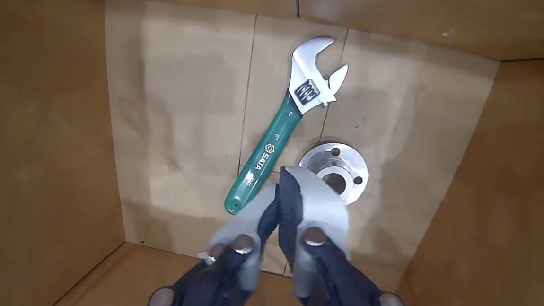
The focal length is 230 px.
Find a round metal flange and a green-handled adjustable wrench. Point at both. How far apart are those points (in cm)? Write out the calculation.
Round metal flange: at (336, 170), depth ≈ 16.5 cm
Green-handled adjustable wrench: at (281, 133), depth ≈ 17.4 cm
Offset across the image ≈ 4.9 cm
Depth offset = 17.4 - 16.5 = 0.9 cm
Total distance = √(offset across the image² + depth offset²) = √(4.9² + 0.9²) = 5.0 cm
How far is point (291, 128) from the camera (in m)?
0.17
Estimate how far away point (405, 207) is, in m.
0.19
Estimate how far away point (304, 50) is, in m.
0.15
